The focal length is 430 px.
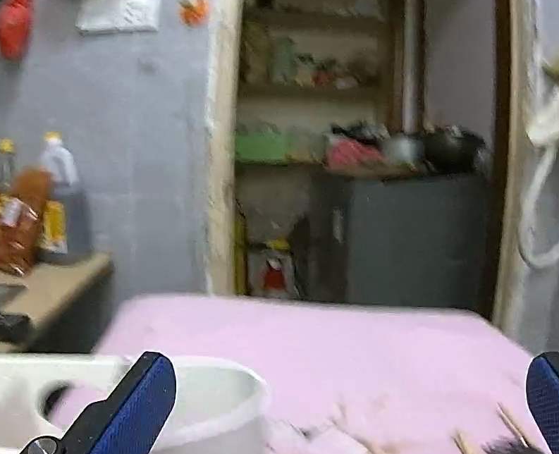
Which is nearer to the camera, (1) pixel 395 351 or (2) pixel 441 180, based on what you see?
(1) pixel 395 351

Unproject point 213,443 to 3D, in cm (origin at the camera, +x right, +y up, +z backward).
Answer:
(-2.5, -7.3, -13.4)

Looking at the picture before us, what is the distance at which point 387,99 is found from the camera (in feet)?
6.857

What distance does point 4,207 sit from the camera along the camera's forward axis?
0.738 m

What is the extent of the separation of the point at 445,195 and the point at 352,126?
98.9 cm

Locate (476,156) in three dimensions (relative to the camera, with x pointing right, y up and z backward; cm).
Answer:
(64.5, 24.0, -131.5)

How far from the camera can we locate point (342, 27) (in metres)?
2.088

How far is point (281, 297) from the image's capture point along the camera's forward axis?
185.7cm

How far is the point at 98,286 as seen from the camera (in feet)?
2.870

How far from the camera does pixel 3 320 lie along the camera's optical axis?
356 mm

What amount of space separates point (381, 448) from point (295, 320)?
0.236 m

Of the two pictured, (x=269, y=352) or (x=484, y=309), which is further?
(x=484, y=309)

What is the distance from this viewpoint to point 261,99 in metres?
2.140

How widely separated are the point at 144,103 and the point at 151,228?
25.3 cm

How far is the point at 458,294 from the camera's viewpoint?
135.7cm

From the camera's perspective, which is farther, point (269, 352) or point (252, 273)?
point (252, 273)

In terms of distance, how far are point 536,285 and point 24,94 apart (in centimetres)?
128.9

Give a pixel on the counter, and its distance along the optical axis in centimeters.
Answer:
(63,285), 66.2 centimeters
